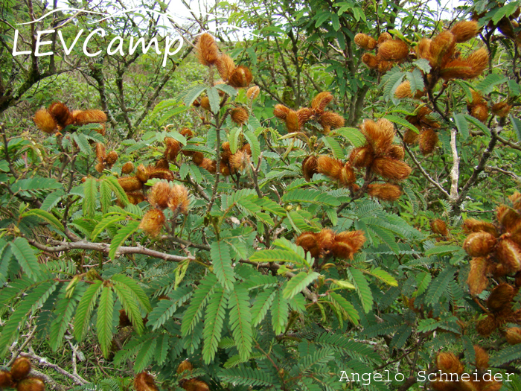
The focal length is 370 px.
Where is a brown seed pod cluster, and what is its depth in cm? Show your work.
Location: (381, 159)
Edge pixels: (371, 121), (391, 200)
Size in the image = √((391 - 371)² + (200 - 121)²) = 81 px
Real size ≈ 7.2 cm
Distance = focal length × real size / size in the image = 370 × 7.2 / 81 = 32.9 cm
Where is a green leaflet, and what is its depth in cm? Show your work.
Location: (213, 323)
Edge pixels: (207, 363), (219, 287)
Size in the image = √((219 - 207)² + (363 - 287)²) = 77 px
Real size ≈ 5.7 cm
Distance = focal length × real size / size in the image = 370 × 5.7 / 77 = 27.4 cm
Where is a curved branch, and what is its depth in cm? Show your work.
Location: (106, 249)
Edge pixels: (27, 240), (194, 258)
Size in the image = √((194 - 27)² + (258 - 240)²) = 168 px
Real size ≈ 13.7 cm
Distance = focal length × real size / size in the image = 370 × 13.7 / 168 = 30.2 cm
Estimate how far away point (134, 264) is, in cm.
39.4
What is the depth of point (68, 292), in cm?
28.1
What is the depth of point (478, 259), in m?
0.292
